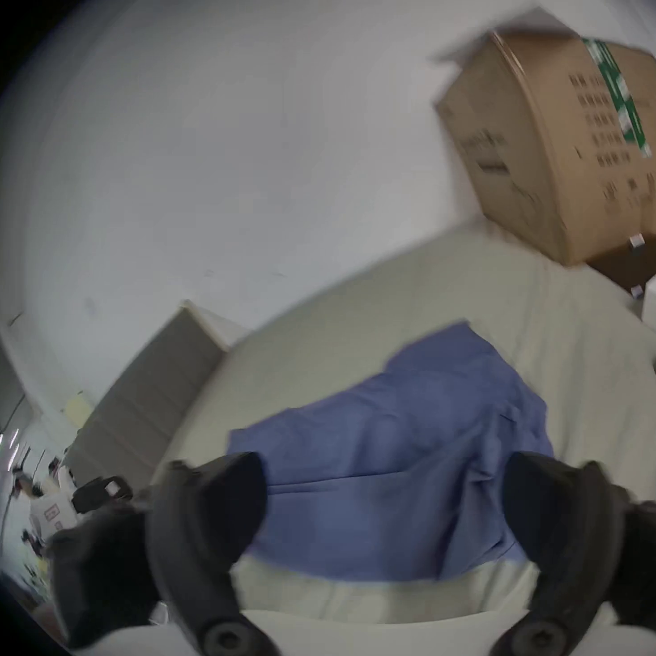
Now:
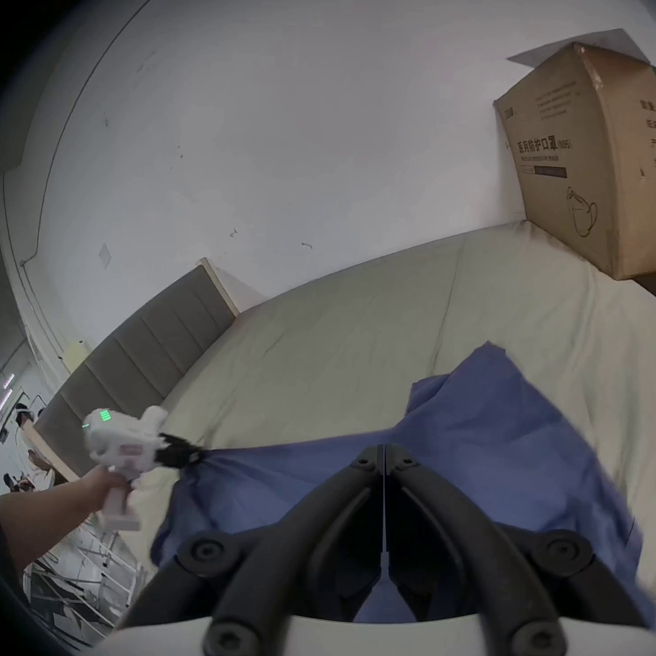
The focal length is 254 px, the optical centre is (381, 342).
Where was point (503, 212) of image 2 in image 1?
[459, 213]
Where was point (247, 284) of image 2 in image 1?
[231, 319]
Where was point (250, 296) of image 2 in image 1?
[236, 331]
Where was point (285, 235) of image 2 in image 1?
[258, 268]
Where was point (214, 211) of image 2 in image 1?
[188, 255]
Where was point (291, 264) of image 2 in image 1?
[268, 294]
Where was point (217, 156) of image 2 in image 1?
[182, 202]
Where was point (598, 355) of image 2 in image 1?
[544, 349]
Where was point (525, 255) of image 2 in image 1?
[480, 255]
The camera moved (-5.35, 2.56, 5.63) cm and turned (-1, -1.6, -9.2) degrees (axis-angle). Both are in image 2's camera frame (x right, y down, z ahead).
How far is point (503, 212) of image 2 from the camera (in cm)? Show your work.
Match in image 1: (459, 213)
Lens distortion: too large to triangulate
Estimated depth: about 85.2 cm
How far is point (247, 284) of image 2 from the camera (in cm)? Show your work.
Match in image 1: (231, 319)
Lens distortion: too large to triangulate
Estimated depth: about 119.0 cm
